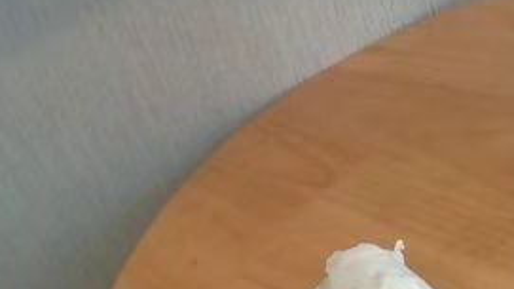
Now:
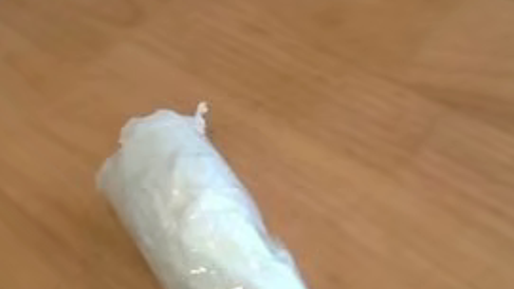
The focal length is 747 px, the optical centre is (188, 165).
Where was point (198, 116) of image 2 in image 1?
[396, 251]
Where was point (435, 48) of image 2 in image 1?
out of view
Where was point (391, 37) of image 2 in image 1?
out of view
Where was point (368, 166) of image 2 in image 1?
out of view
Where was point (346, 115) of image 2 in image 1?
out of view
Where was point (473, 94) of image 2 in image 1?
out of view
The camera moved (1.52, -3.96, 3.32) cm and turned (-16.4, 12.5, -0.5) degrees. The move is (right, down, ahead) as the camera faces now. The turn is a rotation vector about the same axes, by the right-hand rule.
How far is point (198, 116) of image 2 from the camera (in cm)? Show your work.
Match in image 1: (396, 251)
Lens distortion: small
With the camera's turn undone = (396, 251) rotated by (16.4, -12.5, 0.5) degrees = (228, 37)
Disparity in y = 37 - 116 = -79 px
Pixels from centre = 37 - 165 = -128 px
Depth = (focal length * move down - pixels from centre * move ahead) / disparity = (747 * (-3.96) - (-128) * 3.32) / (-79) = (-2958.12 - (-424.96)) / (-79) = -2533.16 / (-79) = 32.1 cm
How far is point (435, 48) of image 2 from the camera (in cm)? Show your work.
Match in image 1: out of view, so can't triangulate
Estimated depth ~ 34.4 cm
